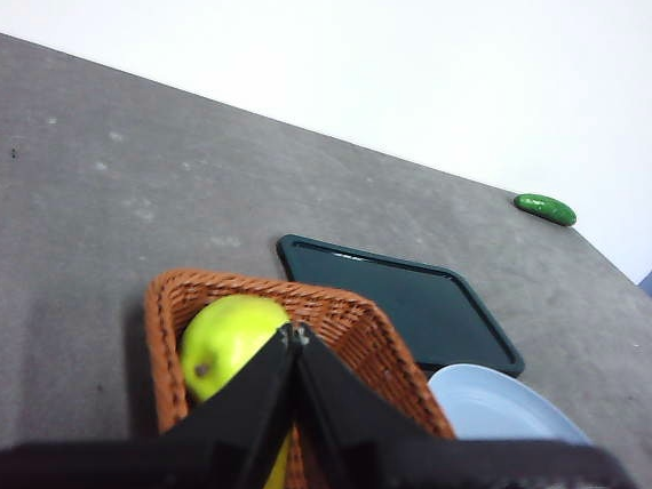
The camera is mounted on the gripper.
Should you shift left or right to be lined up with the wicker basket at x=348, y=320?
=> Compared with the jaws, the wicker basket at x=348, y=320 is off to the right.
L/R offset to the green apple at x=231, y=327 from the tips?
=> In the left-right direction, the green apple at x=231, y=327 is displaced from the claw by 3.7 cm to the left.
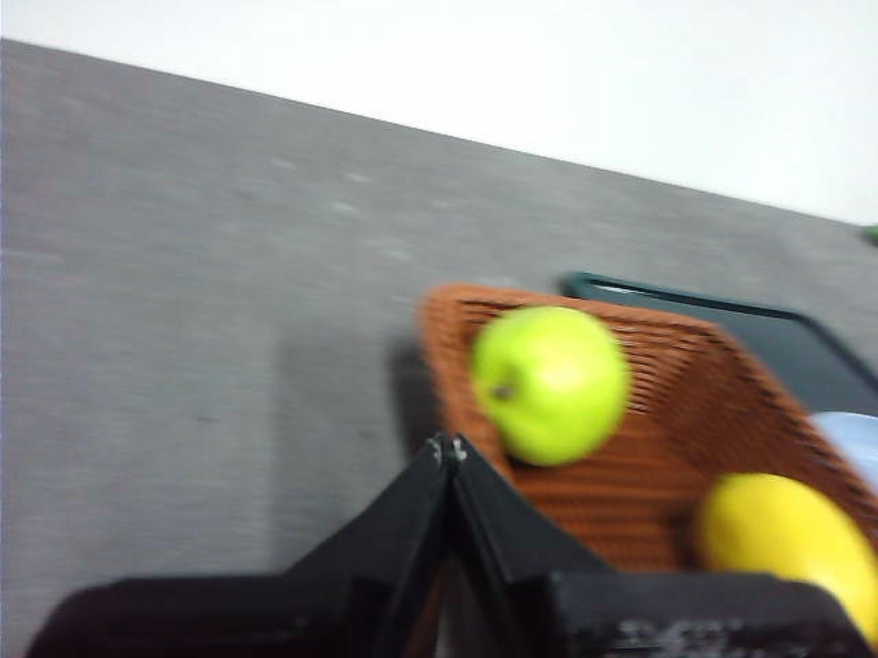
Should you shift left or right to be lined up with the green apple at x=546, y=366?
=> Compared with the jaws, the green apple at x=546, y=366 is off to the right.
L/R offset to the lemon at x=763, y=521 from the tips?
=> In the left-right direction, the lemon at x=763, y=521 is displaced from the claw by 12.3 cm to the right.
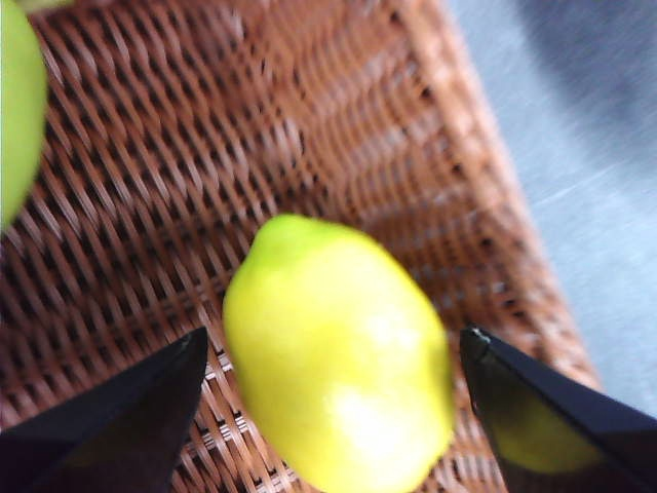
Should you shift left or right to be lined up with the wicker basket at x=203, y=117?
=> Compared with the jaws, the wicker basket at x=203, y=117 is off to the left.
L/R offset to the green apple at x=24, y=69 from the tips?
=> In the left-right direction, the green apple at x=24, y=69 is displaced from the claw by 6.7 cm to the left.
